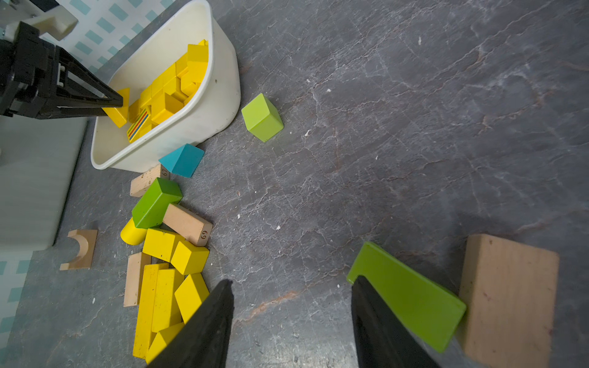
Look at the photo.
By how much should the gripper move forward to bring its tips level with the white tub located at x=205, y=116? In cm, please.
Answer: Still 18.0 centimetres.
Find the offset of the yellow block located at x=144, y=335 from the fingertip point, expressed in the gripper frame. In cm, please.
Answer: To get to the yellow block located at x=144, y=335: 16.7 centimetres to the left, 16.8 centimetres down and 7.2 centimetres forward.
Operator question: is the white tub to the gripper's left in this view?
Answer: yes
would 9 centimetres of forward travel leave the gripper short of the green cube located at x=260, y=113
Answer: yes
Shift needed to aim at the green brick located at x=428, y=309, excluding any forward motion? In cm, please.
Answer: Move 7.8 centimetres to the right and 2.7 centimetres down to align with the green brick located at x=428, y=309.
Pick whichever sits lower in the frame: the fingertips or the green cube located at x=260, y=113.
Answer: In the frame, the fingertips appear lower than the green cube located at x=260, y=113.
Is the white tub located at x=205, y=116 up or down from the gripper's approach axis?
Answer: For pointing at the white tub located at x=205, y=116, the required vertical shift in the gripper's own frame is up.
